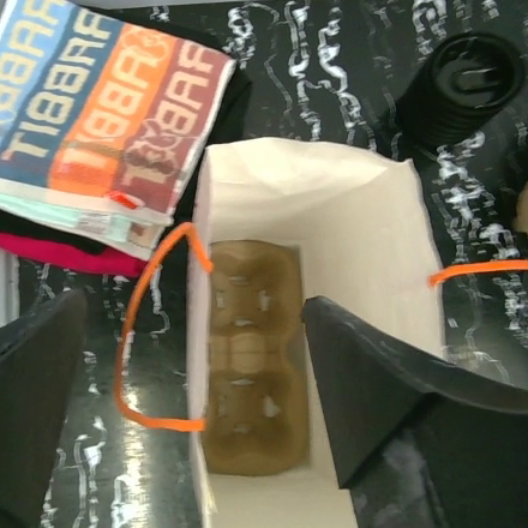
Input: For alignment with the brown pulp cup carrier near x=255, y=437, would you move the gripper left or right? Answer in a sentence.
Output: With respect to the fingers, the brown pulp cup carrier near x=255, y=437 is located on the right.
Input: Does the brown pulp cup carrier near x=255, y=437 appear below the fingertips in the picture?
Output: Yes.
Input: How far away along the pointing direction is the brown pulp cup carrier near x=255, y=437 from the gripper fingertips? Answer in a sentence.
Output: Only counting the approach direction, the brown pulp cup carrier near x=255, y=437 is forward of the fingertip plane by 0.066 metres.
